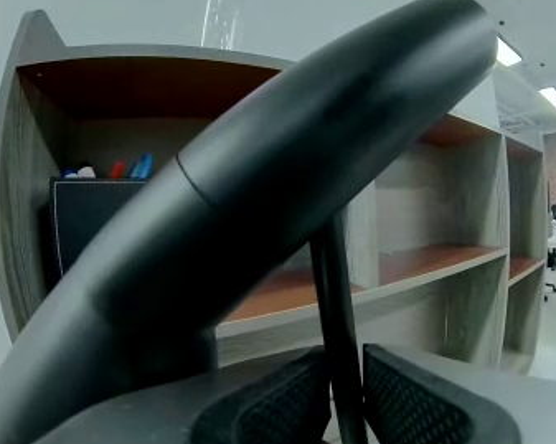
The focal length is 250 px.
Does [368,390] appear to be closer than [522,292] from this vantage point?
Yes

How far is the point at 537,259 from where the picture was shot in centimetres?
37.6

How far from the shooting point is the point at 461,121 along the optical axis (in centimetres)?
27.5

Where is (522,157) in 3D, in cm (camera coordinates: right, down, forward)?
(58.0, -16.9, 41.1)

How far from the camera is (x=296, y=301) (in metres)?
0.220

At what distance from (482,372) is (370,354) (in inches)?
1.66

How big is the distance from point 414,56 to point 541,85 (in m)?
4.237

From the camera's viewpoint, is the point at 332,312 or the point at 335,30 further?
the point at 335,30

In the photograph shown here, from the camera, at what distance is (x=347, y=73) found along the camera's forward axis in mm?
63

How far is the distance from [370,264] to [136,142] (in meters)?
0.296

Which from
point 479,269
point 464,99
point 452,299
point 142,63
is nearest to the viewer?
point 142,63

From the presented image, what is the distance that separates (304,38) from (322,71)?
0.386 meters

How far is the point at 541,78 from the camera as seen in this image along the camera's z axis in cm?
177.9

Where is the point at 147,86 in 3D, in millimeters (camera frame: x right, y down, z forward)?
(-123, -120, 212)

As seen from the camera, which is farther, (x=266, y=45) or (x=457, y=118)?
(x=266, y=45)

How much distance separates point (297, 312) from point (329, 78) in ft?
0.592

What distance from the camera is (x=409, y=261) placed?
0.312 metres

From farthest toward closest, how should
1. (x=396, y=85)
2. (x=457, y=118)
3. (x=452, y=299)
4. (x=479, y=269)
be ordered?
(x=452, y=299) > (x=479, y=269) > (x=457, y=118) > (x=396, y=85)

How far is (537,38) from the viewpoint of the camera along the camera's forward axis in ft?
4.221

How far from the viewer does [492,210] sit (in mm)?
328

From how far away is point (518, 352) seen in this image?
1.378ft

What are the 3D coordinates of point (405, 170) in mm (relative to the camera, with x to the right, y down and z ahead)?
(217, -92, 391)

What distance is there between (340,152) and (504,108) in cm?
473.3
